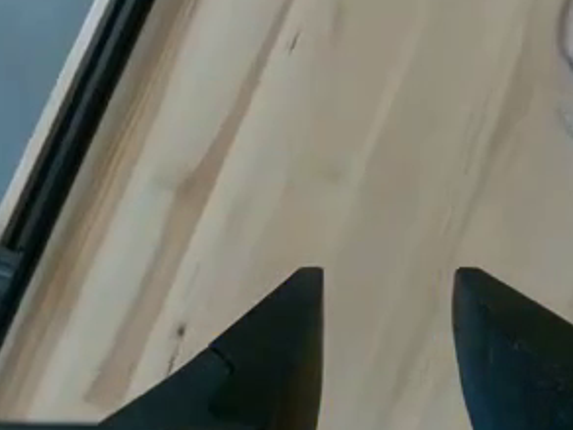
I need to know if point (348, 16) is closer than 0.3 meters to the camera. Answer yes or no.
No.
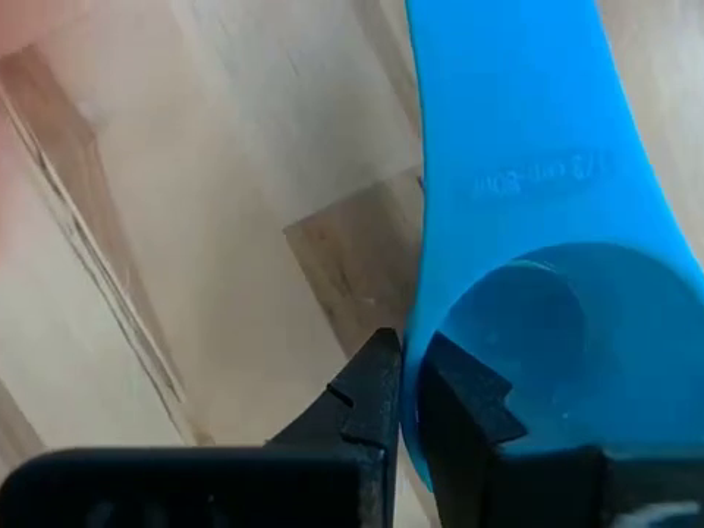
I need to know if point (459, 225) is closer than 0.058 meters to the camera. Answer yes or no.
No.
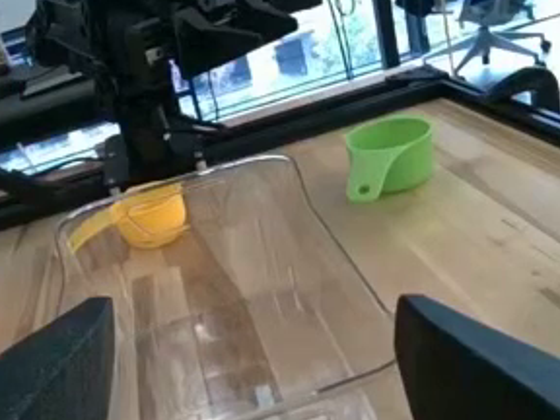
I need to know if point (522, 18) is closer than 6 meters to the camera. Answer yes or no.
Yes.
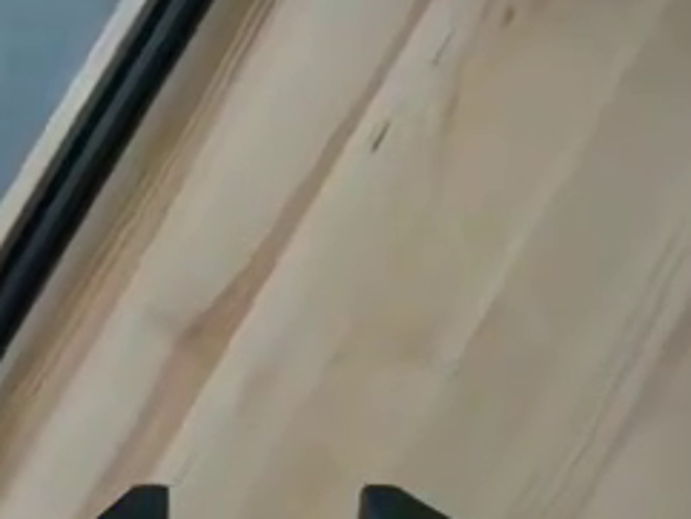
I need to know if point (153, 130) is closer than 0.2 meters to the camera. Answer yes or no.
No.
